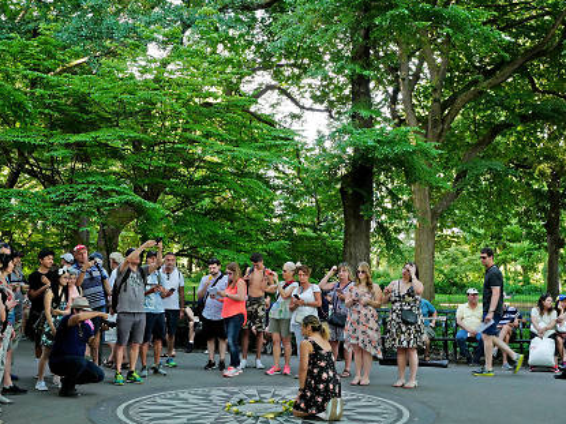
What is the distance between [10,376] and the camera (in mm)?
9186

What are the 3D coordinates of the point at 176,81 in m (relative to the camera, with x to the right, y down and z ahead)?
(-2.37, -2.92, 15.43)

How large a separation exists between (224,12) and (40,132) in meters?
6.91

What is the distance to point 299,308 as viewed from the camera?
11378 millimetres

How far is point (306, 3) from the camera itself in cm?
1674

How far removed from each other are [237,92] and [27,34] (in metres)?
6.09

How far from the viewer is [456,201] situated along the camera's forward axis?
81.5ft

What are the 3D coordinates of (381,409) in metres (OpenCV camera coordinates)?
(1.18, 2.38, 8.34)

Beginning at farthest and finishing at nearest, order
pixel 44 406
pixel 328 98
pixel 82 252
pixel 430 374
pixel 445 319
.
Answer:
pixel 328 98 > pixel 445 319 > pixel 430 374 > pixel 82 252 > pixel 44 406

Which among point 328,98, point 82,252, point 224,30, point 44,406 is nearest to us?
point 44,406

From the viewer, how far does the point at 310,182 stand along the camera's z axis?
707 inches

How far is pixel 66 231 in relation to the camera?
2063 cm

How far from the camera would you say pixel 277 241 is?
18109 millimetres

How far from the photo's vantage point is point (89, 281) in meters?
9.85

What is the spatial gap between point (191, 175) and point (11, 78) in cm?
471

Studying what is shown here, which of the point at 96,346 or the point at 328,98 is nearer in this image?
the point at 96,346

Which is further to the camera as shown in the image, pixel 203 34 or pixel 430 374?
pixel 203 34

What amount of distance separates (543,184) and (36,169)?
1901cm

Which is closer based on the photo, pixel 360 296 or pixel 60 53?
pixel 360 296

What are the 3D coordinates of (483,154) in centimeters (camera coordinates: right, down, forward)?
(702, -201, 2409)

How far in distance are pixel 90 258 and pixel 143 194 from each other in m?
6.95

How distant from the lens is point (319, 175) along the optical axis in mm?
17775

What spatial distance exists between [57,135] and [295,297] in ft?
23.9
